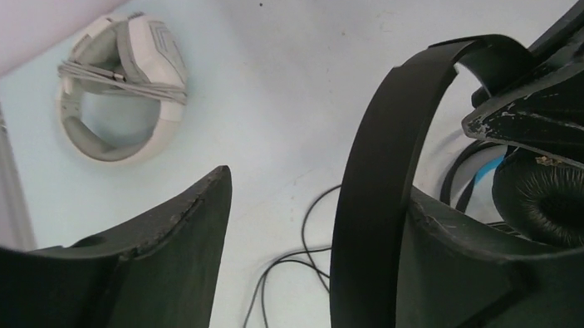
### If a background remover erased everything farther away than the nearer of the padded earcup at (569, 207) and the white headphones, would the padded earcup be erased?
no

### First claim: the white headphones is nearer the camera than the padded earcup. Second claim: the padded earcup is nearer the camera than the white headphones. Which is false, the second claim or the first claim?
the first claim

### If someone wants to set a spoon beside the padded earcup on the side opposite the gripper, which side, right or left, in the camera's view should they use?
right

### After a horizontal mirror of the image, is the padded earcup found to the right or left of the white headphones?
left

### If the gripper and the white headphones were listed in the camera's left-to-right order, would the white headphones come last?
no

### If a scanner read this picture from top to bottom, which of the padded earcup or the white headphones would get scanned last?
the padded earcup

